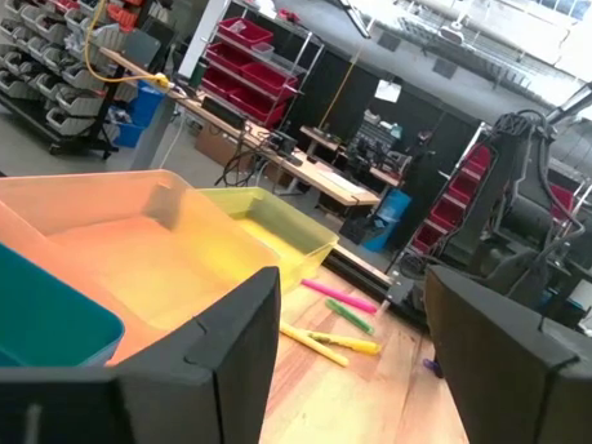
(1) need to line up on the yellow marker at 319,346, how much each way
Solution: left: 10 mm, down: 264 mm
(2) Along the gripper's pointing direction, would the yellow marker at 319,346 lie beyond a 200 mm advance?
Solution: yes
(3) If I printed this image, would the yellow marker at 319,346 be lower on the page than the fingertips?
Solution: yes
